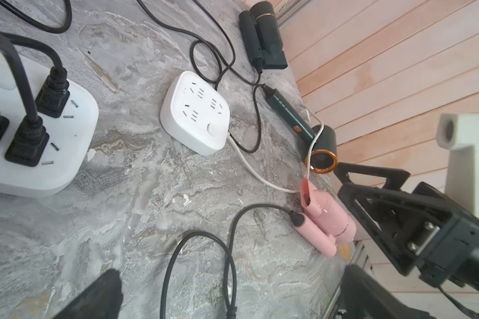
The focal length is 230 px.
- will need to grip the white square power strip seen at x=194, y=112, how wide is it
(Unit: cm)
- I'd estimate 9.8cm.
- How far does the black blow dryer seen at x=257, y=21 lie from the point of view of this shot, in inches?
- Its depth is about 21.4in.
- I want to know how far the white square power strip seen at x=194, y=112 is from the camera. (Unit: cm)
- 30.1cm.
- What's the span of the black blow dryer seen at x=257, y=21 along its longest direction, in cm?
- It comes to about 15.5cm.
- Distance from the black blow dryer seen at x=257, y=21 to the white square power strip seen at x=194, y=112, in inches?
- Around 14.2in, point to point.
